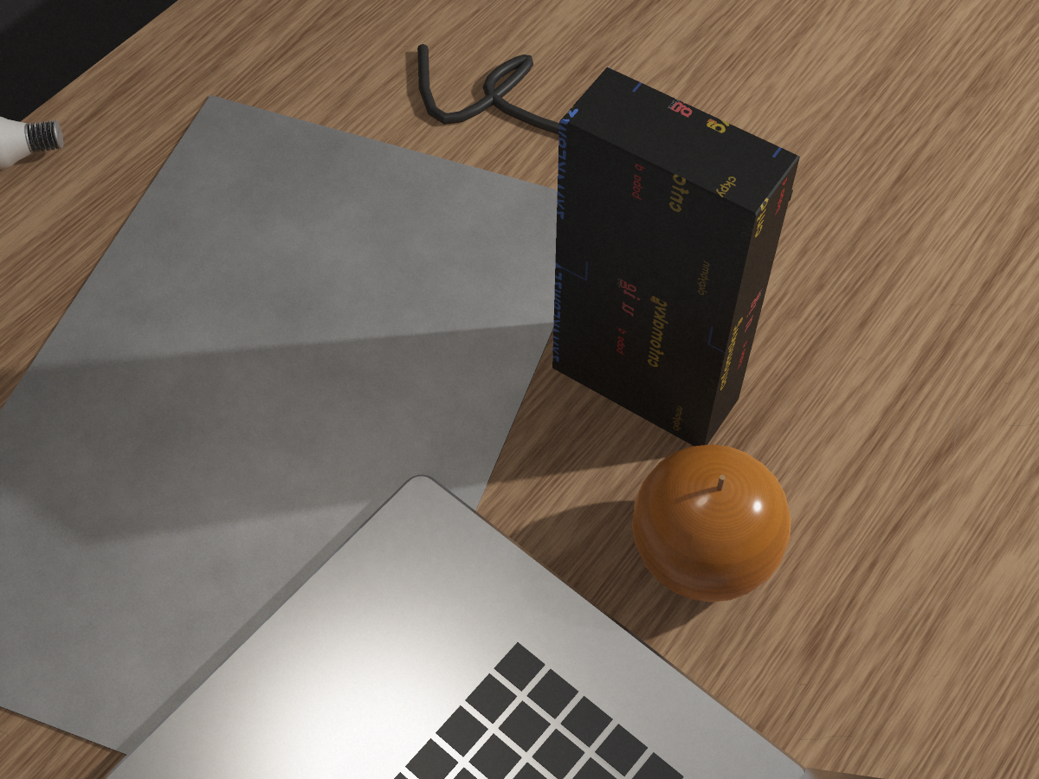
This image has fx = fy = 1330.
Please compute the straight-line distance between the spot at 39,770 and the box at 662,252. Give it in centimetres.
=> 34.9 cm
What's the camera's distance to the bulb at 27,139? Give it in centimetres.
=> 74.6 cm
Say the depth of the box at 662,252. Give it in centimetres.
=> 55.8 cm
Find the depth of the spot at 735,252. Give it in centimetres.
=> 53.0 cm
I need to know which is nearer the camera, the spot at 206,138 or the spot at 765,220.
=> the spot at 765,220
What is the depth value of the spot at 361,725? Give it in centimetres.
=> 57.4 cm
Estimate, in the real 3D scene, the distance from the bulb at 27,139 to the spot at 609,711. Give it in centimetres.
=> 45.3 cm
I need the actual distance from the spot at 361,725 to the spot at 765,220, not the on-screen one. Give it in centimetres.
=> 27.2 cm
